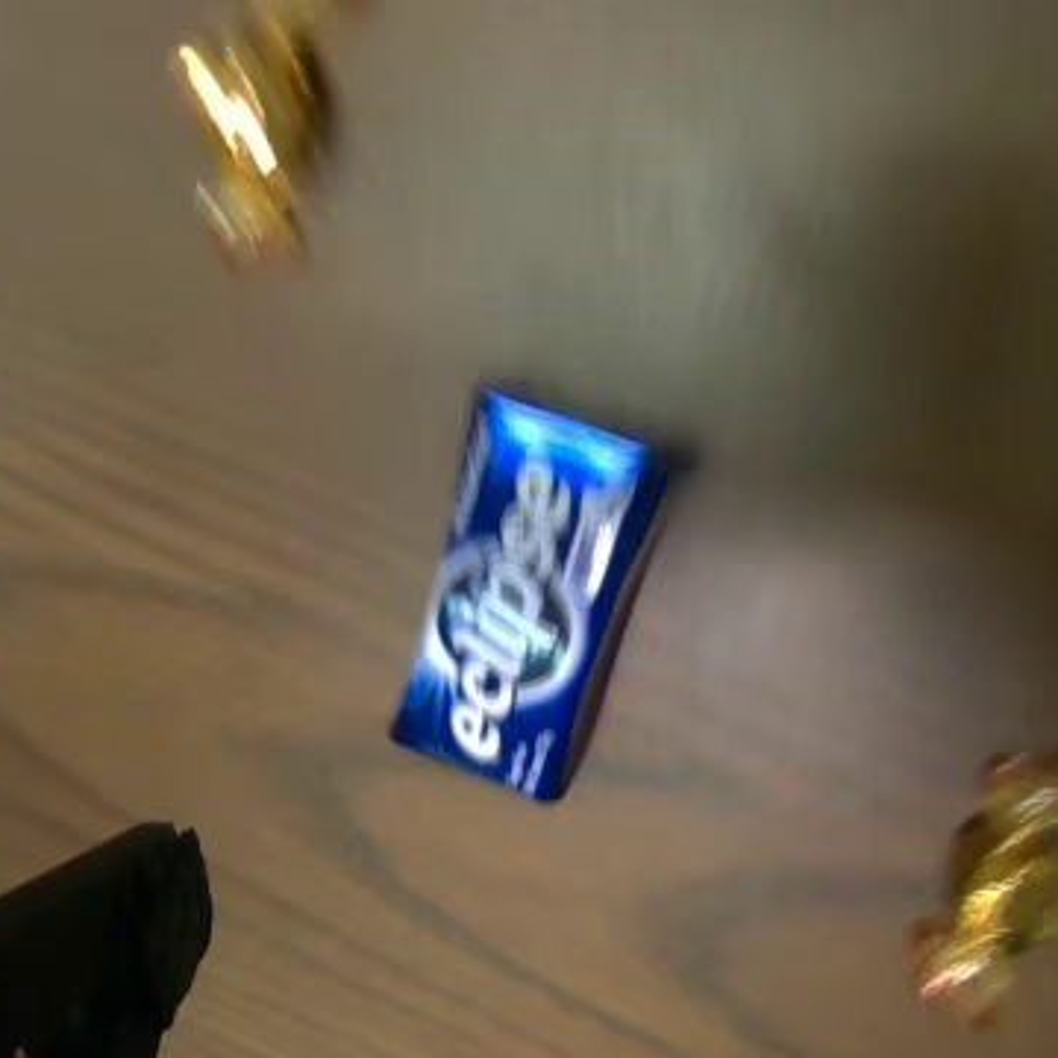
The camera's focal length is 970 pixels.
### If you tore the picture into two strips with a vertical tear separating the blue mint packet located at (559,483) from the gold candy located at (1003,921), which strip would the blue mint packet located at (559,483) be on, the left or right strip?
Left

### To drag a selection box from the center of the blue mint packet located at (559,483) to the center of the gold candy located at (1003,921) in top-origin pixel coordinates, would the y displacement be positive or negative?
Positive

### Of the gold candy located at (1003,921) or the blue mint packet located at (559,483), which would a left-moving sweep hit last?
The blue mint packet

